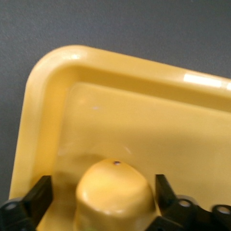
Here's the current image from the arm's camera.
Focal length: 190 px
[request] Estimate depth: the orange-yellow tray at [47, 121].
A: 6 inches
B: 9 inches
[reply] A
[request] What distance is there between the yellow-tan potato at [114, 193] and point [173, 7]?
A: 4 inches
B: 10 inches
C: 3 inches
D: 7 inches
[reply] D
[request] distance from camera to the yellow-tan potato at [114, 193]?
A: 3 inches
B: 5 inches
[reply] B
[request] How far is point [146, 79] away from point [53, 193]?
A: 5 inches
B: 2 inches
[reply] A
